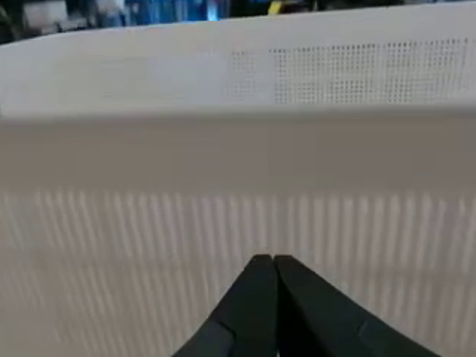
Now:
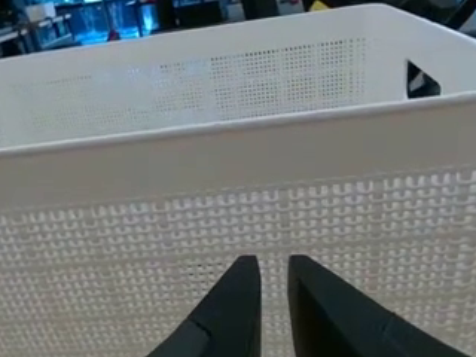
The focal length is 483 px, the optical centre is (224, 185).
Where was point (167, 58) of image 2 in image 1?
[250, 44]
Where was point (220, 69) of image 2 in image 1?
[312, 61]
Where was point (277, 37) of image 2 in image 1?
[380, 31]
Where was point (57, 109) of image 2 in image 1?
[130, 89]
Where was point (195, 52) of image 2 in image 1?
[286, 41]
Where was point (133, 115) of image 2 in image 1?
[210, 103]
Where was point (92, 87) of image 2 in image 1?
[171, 69]
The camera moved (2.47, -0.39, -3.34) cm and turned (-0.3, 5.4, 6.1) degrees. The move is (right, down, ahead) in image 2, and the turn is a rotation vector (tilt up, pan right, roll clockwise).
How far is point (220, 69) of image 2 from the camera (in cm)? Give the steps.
In image 1: (312, 61)
Lens distortion: small
Corrected for the turn = (312, 61) rotated by (0.3, -5.4, -6.1) degrees = (252, 54)
Shift in x = 252 - 220 = 32 px
Pixels from centre = 252 - 224 = 28 px
Depth = (focal length × move right - pixels from centre × move ahead) / shift = (483 × 2.47 - 28 × (-3.34)) / 32 = (1193.01 - (-93.52)) / 32 = 1286.53 / 32 = 40.2 cm
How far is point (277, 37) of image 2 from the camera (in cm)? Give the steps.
In image 1: (380, 31)
Lens distortion: small
Corrected for the turn = (380, 31) rotated by (0.3, -5.4, -6.1) degrees = (315, 19)
Shift in x = 315 - 277 = 38 px
Pixels from centre = 315 - 224 = 91 px
Depth = (focal length × move right - pixels from centre × move ahead) / shift = (483 × 2.47 - 91 × (-3.34)) / 38 = (1193.01 - (-303.94)) / 38 = 1496.95 / 38 = 39.4 cm
